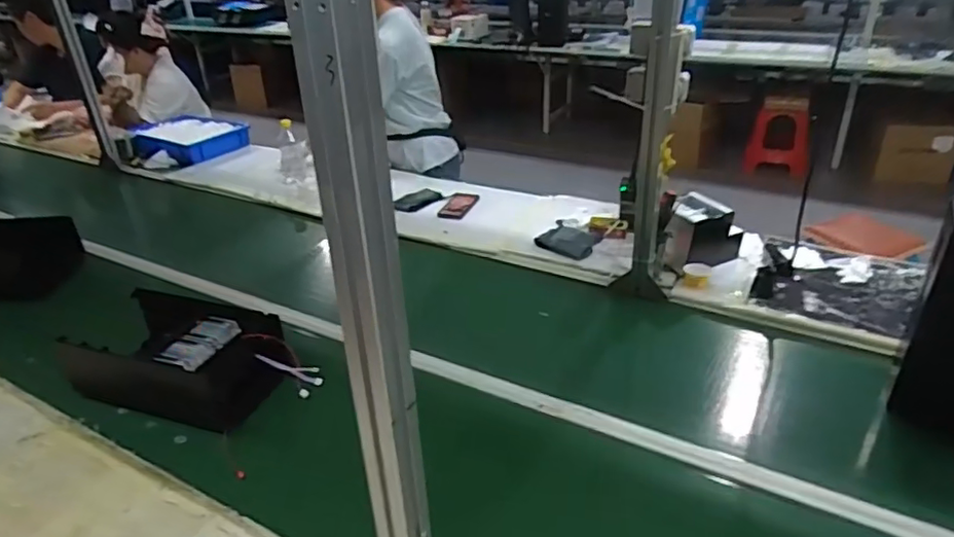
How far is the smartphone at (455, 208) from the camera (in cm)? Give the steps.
Opposite edges: (437, 216), (479, 196)
Real size across the view ~ 13.6 cm
Size in the image = sqrt((479 - 437)**2 + (216 - 196)**2) = 47 px
Focal length ~ 620 px
Distance from the camera = focal length * real size / size in the image = 620 * 13.6 / 47 = 179.4 cm
